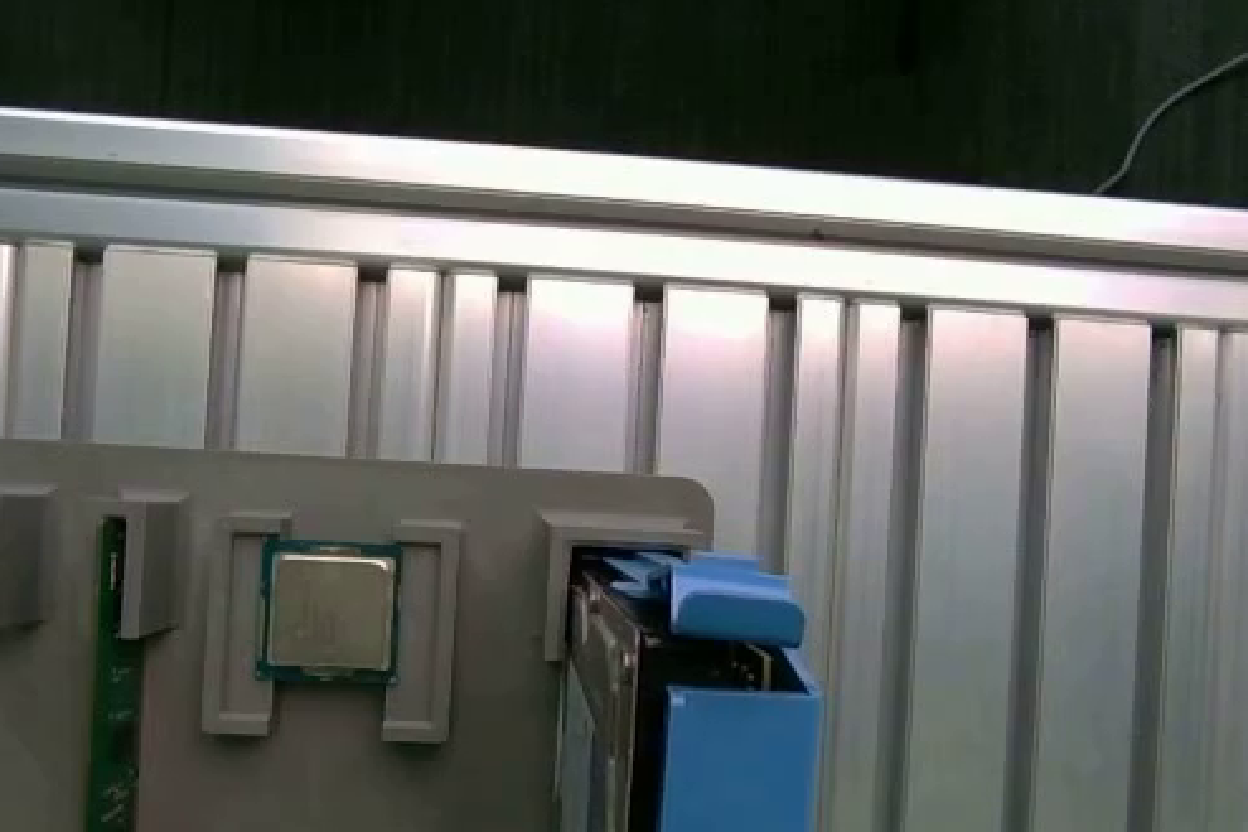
Q: For my lab report, what is the width of the processor chip seen at [326, 591]?
A: About 3.4 cm
